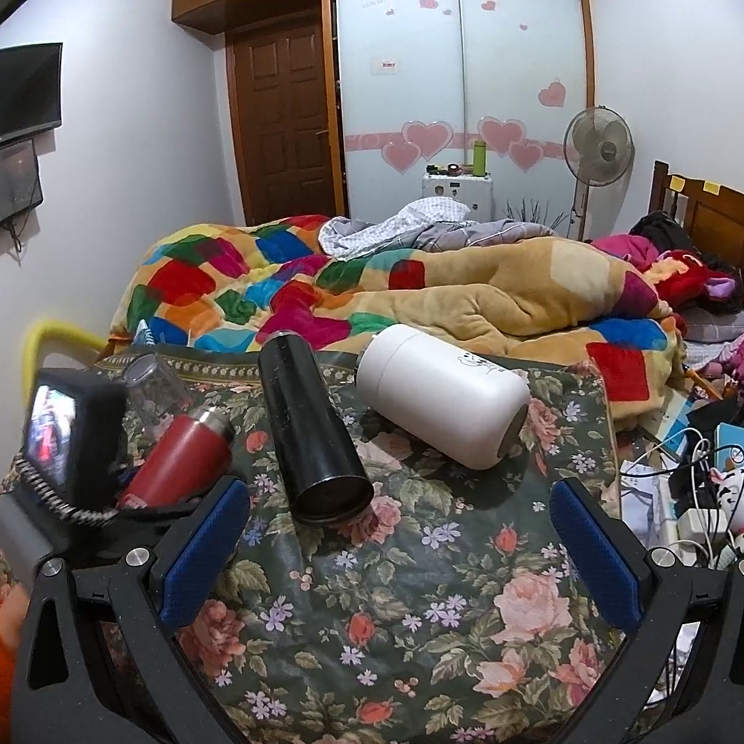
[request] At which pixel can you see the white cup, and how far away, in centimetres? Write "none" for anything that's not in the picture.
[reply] 443,393, 26 cm
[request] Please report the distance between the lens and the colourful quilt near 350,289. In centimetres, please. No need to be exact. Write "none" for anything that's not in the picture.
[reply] 75
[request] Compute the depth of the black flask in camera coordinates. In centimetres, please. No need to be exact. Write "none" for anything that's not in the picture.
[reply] 25
